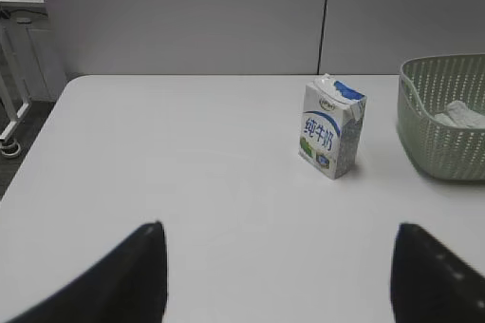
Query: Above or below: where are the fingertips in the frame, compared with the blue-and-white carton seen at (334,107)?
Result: below
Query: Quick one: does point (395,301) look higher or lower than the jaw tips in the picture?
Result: lower
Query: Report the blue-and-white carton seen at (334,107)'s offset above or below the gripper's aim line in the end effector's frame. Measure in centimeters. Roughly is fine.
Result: down by 8 centimeters
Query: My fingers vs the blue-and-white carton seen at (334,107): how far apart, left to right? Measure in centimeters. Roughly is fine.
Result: right by 7 centimeters
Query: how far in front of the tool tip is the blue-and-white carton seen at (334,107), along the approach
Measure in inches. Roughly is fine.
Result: approximately 15 inches
